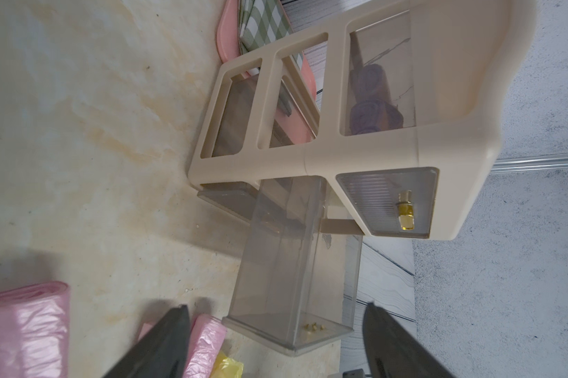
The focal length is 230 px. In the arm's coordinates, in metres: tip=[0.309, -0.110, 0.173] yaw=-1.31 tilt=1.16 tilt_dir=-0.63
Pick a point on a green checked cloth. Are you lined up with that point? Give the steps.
Green checked cloth: pixel (264, 13)
Spot straight below the gripper: (81, 270)
Offset right in the picture ~ 0.206 m
Offset up in the picture ~ 0.345 m
Picture right, in the arm's axes = (cos(yaw), sin(yaw)) = (cos(-1.31), sin(-1.31)) = (0.258, -0.966)
Picture up, in the arm's axes = (-sin(yaw), cos(yaw)) = (0.966, 0.258)
Move = offset right * picture right + offset up * picture up = 0.206 * (0.258, -0.966) + 0.345 * (0.966, 0.258) = (0.386, -0.110) m
Target = tip + move = (0.309, -0.110) + (0.386, -0.110) = (0.695, -0.220) m
Distance to move = sqrt(0.386**2 + (-0.110)**2) = 0.401 m
Lined up (within 0.02 m)? 0.401 >= 0.02, so no
